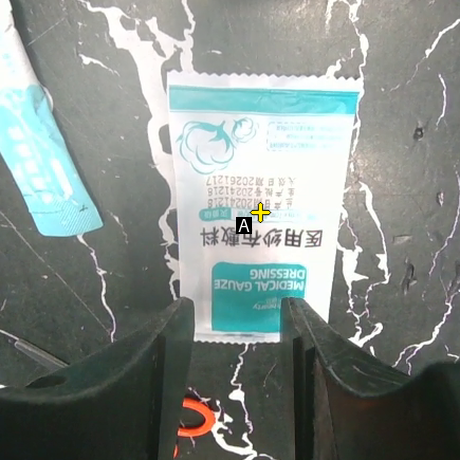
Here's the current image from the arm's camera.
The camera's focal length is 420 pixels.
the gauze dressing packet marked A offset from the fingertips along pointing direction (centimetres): 2.3
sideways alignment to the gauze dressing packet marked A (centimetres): right by 0.9
